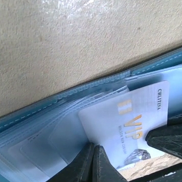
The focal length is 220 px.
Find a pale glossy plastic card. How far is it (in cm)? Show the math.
Position in the image: (126, 120)
Edges: (92, 142), (167, 115)
Span in the image = sqrt((167 - 92)^2 + (142 - 115)^2) = 80 px
Real span: about 5.4 cm
Depth = focal length * real span / span in the image = 220 * 5.4 / 80 = 14.8 cm
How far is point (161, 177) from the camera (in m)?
0.287
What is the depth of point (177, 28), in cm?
11.9
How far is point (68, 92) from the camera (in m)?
0.115
